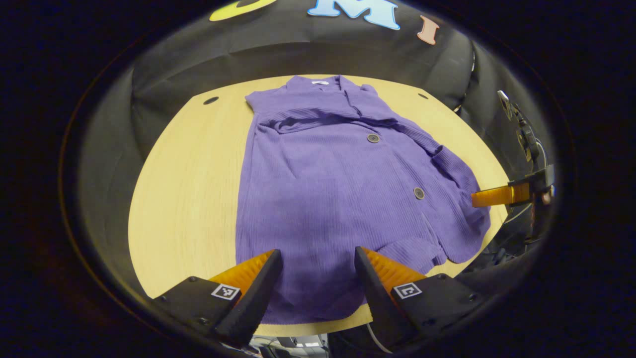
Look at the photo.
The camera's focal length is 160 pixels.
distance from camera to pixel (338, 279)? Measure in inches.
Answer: 5.3in.
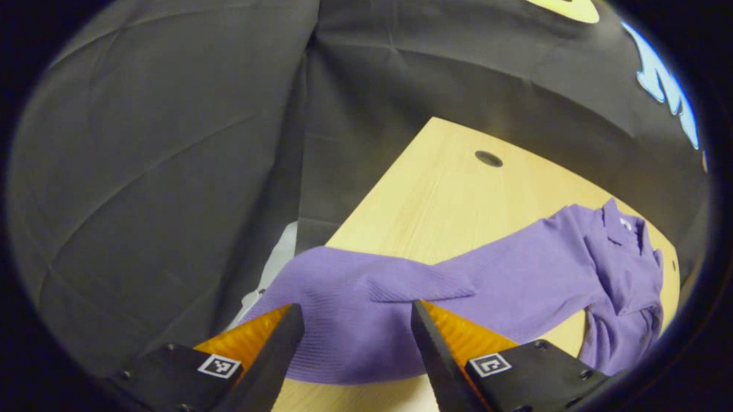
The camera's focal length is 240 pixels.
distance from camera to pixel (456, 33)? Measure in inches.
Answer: 16.0in.
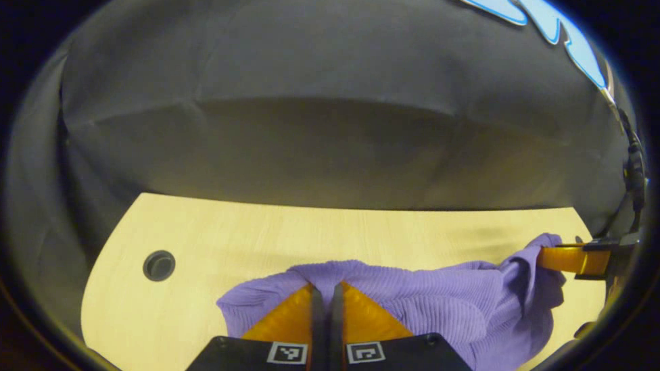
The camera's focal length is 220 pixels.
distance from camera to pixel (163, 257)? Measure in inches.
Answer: 9.2in.
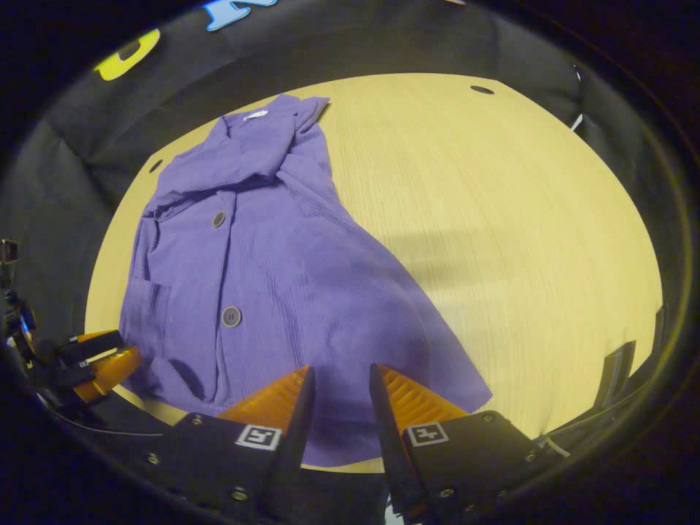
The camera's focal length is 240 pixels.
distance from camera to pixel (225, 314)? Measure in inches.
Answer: 6.8in.
